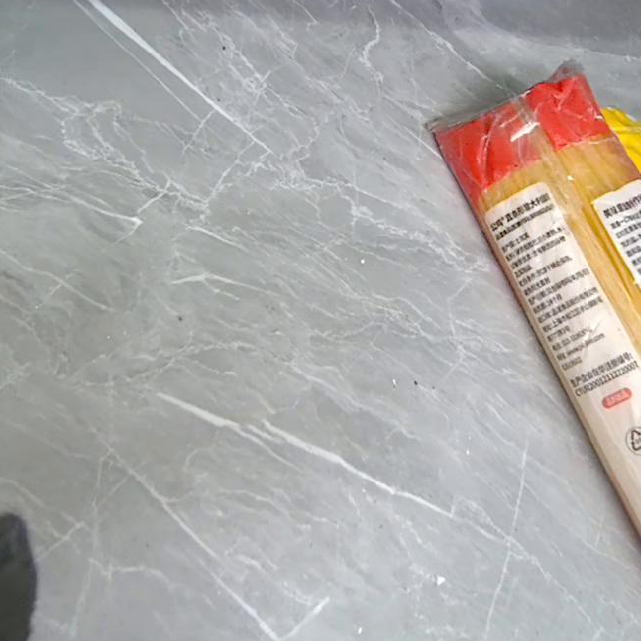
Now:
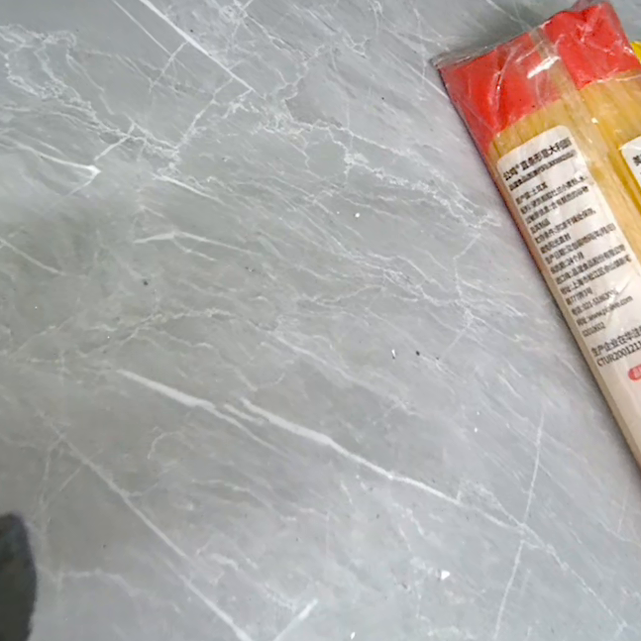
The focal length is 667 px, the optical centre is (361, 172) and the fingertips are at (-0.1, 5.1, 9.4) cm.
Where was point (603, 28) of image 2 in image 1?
[577, 97]
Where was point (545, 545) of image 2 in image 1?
[530, 556]
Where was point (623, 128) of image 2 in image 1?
[595, 185]
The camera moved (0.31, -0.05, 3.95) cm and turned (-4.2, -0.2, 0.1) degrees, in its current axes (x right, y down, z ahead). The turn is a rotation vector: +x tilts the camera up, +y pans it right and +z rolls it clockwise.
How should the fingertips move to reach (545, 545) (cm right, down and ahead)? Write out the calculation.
Same point in image 1: (530, 556)
Lens distortion: small
Corrected for the turn = (530, 556) rotated by (4.2, 0.2, -0.1) degrees = (527, 493)
Parallax in y = 493 - 545 = -52 px
Pixels from centre = 493 - 172 = 321 px
Depth = (focal length · move down - pixels from centre · move ahead) / parallax = (667 · (-0.05) - 321 · 3.95) / (-52) = (-33.35 - 1267.95) / (-52) = -1301.3 / (-52) = 25.0 cm
Right of the camera ≈ 6.9 cm
Down from the camera ≈ 13.1 cm
From the fingertips = (right, down, depth) - fingertips = (6.9, 13.1, 25.0) - (-0.1, 5.1, 9.4) = (7.0, 8.0, 15.6) cm
Between the fingers? no
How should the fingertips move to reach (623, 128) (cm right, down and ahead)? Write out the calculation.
Same point in image 1: (595, 185)
Lens distortion: small
Corrected for the turn = (595, 185) rotated by (4.2, 0.2, -0.1) degrees = (598, 136)
Parallax in x = 598 - 623 = -25 px
Pixels from centre = 598 - 361 = 237 px
Depth = (focal length · move right - pixels from centre · move ahead) / parallax = (667 · 0.31 - 237 · 3.95) / (-25) = (206.77 - 936.15) / (-25) = -729.38 / (-25) = 29.2 cm
Right of the camera = (x - centre x) · depth / focal length = (623 - 361) · 29.2 / 667 = 11.5 cm
Down from the camera = (y - centre y) · depth / focal length = (128 - 172) · 29.2 / 667 = -1.9 cm
From the fingertips = (right, down, depth) - fingertips = (11.5, -1.9, 29.2) - (-0.1, 5.1, 9.4) = (11.6, -7.0, 19.8) cm
Between the fingers? no
